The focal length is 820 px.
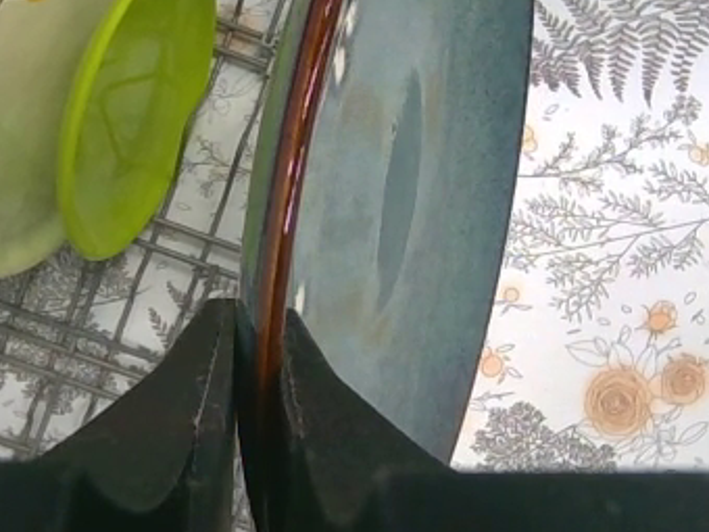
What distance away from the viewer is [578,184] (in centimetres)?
49.2

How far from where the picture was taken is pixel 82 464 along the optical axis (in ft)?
0.247

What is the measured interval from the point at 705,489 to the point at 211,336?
92 mm

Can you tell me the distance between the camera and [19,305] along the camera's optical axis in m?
0.432

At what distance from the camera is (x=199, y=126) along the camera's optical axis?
1.481 feet

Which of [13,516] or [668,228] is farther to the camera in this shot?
[668,228]

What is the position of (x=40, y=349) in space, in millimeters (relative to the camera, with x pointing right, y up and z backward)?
(-172, -46, -435)

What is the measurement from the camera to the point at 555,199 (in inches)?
19.29

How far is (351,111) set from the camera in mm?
181

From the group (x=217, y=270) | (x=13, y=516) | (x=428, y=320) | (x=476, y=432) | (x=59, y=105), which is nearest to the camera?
(x=13, y=516)

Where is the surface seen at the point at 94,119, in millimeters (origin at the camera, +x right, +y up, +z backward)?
(-120, 67, -364)

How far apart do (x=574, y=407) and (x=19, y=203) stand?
32.7 centimetres

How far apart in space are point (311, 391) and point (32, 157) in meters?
0.294

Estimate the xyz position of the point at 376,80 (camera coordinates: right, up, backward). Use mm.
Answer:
(5, 43, -188)

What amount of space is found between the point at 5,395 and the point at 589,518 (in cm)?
44.9

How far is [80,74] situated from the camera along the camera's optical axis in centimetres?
30.6

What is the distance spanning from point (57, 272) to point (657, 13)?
15.02 inches

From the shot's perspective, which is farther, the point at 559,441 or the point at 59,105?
the point at 559,441

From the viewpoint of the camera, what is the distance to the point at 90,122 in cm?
36.2

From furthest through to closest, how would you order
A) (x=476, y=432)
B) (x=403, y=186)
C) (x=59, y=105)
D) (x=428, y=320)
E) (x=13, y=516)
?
(x=476, y=432) > (x=59, y=105) > (x=428, y=320) > (x=403, y=186) > (x=13, y=516)

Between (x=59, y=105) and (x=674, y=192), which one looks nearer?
(x=59, y=105)

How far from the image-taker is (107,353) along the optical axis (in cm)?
44.2

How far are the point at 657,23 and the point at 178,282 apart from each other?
0.321 m
